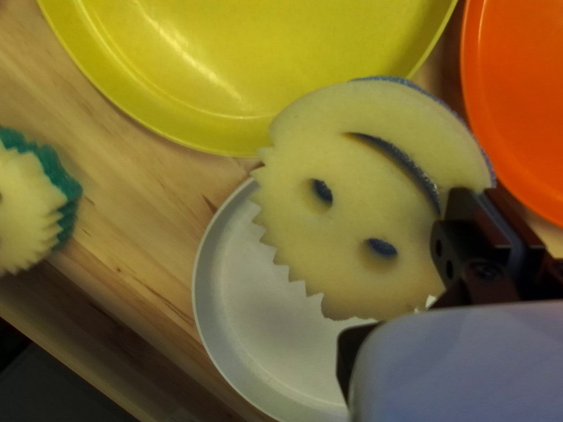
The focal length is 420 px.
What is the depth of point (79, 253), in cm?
33.5
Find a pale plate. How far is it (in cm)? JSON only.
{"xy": [268, 334], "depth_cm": 34.2}
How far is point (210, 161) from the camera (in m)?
0.29
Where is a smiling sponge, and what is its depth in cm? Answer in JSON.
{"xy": [367, 158], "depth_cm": 15.2}
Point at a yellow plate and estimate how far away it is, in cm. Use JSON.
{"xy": [200, 65], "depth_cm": 26.7}
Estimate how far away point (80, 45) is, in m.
0.26
